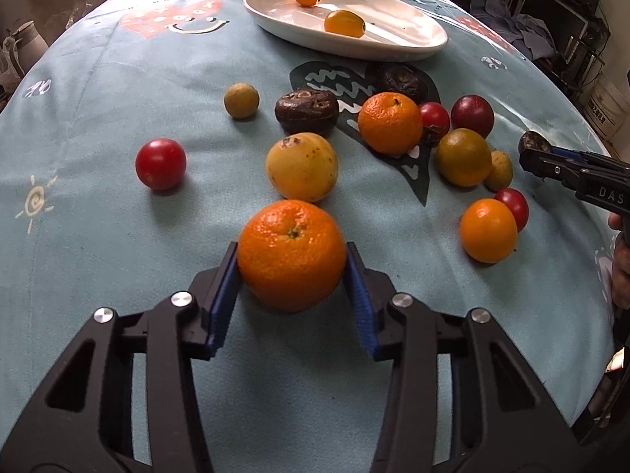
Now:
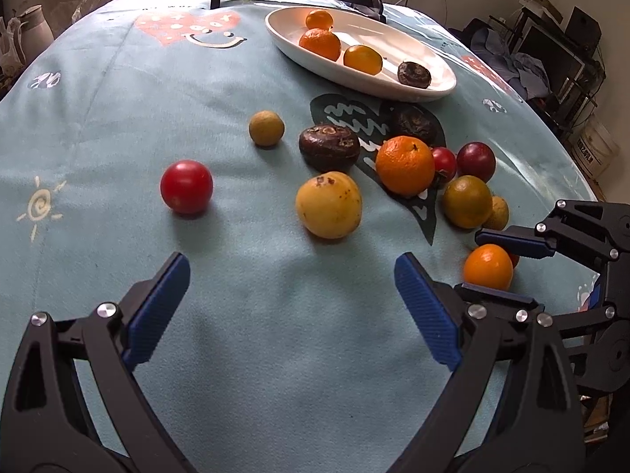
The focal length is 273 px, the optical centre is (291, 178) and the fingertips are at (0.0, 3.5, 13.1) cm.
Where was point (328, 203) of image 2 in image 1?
[294, 163]
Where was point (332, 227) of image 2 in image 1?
[303, 189]
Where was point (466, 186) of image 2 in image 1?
[458, 139]
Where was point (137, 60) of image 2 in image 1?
[122, 55]
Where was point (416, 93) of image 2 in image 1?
[403, 50]
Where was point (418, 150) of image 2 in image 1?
[401, 104]
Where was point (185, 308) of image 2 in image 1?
[159, 283]
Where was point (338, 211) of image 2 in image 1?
[306, 170]
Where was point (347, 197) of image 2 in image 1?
[316, 156]
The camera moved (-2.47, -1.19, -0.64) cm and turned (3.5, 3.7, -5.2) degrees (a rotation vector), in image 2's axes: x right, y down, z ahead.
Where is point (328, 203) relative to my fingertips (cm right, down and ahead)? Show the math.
In image 1: (294, 163)
Lens distortion: small
With the camera's turn undone = (294, 163) rotated by (-3.5, -3.7, 5.2) degrees = (277, 179)
Disparity in x = 277 - 328 = -51 px
Pixels from centre = 277 - 291 = -14 px
Depth = (focal length × move right - pixels from centre × move ahead) / disparity = (273 × (-2.47) - (-14) × (-0.64)) / (-51) = (-674.31 - 8.96) / (-51) = -683.27 / (-51) = 13.4 cm
Right of the camera = (x - centre x) × depth / focal length = (328 - 291) × 13.4 / 273 = 1.8 cm
Down from the camera = (y - centre y) × depth / focal length = (203 - 178) × 13.4 / 273 = 1.2 cm
From the fingertips = (right, down, depth) - fingertips = (1.8, 1.2, 13.4) - (0.0, 3.5, 13.1) = (1.8, -2.3, 0.3) cm
Between the fingers? no
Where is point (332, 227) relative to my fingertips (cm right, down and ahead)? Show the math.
In image 1: (303, 189)
Lens distortion: small
With the camera's turn undone = (303, 189) rotated by (-3.5, -3.7, 5.2) degrees = (284, 206)
Disparity in x = 284 - 332 = -48 px
Pixels from centre = 284 - 291 = -7 px
Depth = (focal length × move right - pixels from centre × move ahead) / disparity = (273 × (-2.47) - (-7) × (-0.64)) / (-48) = (-674.31 - 4.48) / (-48) = -678.79 / (-48) = 14.1 cm
Right of the camera = (x - centre x) × depth / focal length = (332 - 291) × 14.1 / 273 = 2.1 cm
Down from the camera = (y - centre y) × depth / focal length = (227 - 178) × 14.1 / 273 = 2.5 cm
From the fingertips = (right, down, depth) - fingertips = (2.1, 2.5, 14.1) - (0.0, 3.5, 13.1) = (2.1, -1.0, 1.0) cm
Between the fingers? maybe
